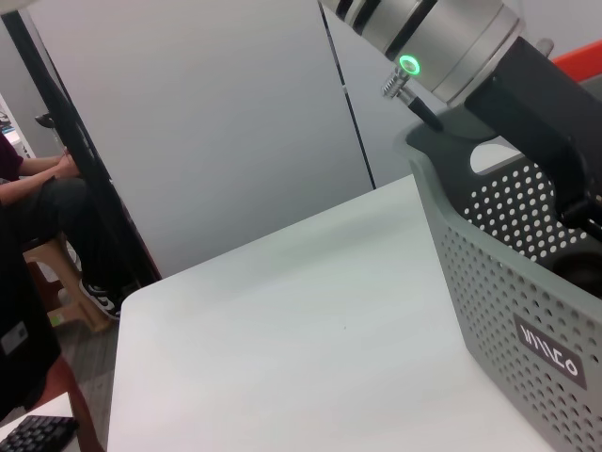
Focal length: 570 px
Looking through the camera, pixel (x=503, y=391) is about 417 mm away.
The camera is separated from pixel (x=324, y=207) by 975 mm.
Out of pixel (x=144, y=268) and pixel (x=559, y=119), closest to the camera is pixel (x=559, y=119).
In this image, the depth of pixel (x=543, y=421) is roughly 363 mm.
